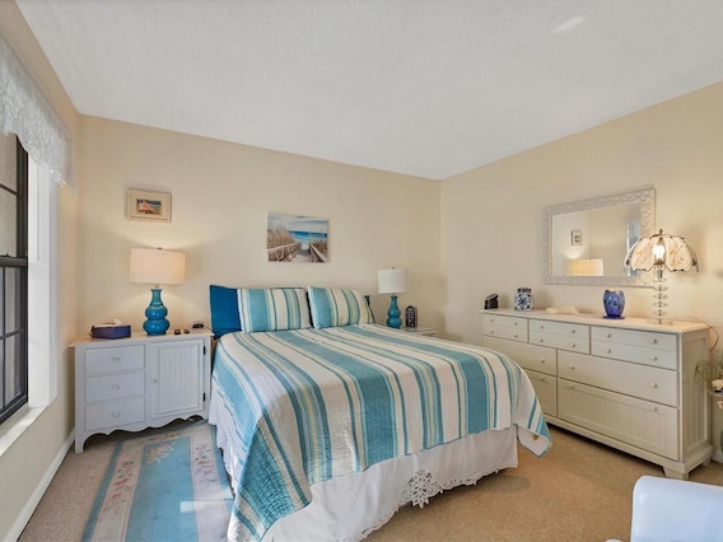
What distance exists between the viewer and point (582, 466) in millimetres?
2188

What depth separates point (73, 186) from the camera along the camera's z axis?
226cm

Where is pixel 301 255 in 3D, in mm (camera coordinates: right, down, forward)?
(-592, -157, 3668)

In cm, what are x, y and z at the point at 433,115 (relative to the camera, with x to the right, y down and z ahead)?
(55, -118, 275)

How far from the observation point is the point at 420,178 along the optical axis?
4406 millimetres

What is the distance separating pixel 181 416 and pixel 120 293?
110 centimetres

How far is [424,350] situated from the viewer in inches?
86.1

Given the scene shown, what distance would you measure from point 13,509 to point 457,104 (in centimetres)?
322

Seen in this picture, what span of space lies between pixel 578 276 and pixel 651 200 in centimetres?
76

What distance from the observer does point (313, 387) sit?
1584mm

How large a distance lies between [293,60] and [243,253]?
1830 mm

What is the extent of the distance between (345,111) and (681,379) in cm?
276

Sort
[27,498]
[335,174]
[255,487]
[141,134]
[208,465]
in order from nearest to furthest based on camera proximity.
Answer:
[255,487], [27,498], [208,465], [141,134], [335,174]

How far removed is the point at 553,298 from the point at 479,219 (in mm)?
1207

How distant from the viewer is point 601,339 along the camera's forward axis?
7.83 feet

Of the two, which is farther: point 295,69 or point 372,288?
point 372,288

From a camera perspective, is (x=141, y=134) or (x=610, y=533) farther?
(x=141, y=134)

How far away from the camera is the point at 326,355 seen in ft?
7.05

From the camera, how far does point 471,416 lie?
1.89 metres

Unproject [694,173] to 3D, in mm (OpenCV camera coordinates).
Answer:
(2211, -645, 2314)

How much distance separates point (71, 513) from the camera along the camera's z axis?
1.84 meters

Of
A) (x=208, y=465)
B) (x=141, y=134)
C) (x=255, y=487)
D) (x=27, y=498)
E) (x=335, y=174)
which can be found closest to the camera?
(x=255, y=487)

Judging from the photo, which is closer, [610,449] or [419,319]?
[610,449]
